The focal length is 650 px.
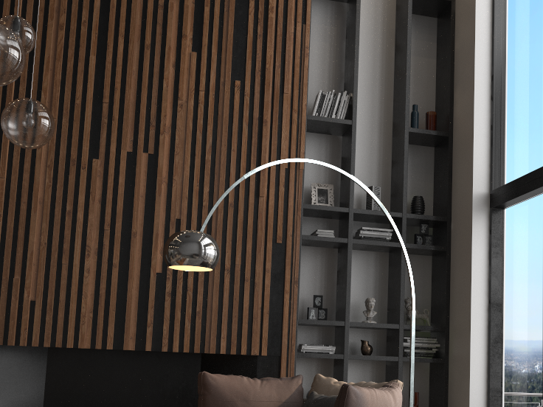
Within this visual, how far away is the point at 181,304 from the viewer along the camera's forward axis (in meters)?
5.25

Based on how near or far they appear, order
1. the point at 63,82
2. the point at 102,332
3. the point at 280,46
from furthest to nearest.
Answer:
the point at 280,46 → the point at 63,82 → the point at 102,332

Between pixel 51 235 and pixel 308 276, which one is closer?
pixel 51 235

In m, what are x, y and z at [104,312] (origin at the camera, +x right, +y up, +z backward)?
(-1.32, -0.87, -5.14)

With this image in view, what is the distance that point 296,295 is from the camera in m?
5.41

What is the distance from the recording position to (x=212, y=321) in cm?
523

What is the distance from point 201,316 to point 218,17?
2.56 meters

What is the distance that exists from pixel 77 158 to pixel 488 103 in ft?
11.6

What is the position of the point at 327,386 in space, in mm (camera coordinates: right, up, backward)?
(374, -1237, -4246)

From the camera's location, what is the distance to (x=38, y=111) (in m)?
3.19

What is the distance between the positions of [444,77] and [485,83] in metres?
0.63

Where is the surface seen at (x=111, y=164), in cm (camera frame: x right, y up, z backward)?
(-129, 30, -538)

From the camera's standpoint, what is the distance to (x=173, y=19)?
5.76 metres

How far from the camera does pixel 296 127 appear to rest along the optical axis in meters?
5.73

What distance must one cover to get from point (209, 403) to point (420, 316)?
2569 millimetres

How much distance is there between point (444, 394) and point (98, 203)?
3413 millimetres

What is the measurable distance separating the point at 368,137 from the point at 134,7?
7.81ft

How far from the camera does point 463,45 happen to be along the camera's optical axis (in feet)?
20.2

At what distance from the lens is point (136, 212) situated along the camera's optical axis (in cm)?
532

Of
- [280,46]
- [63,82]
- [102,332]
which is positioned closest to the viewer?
[102,332]

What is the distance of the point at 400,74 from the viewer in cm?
638

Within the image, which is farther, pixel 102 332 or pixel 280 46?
pixel 280 46
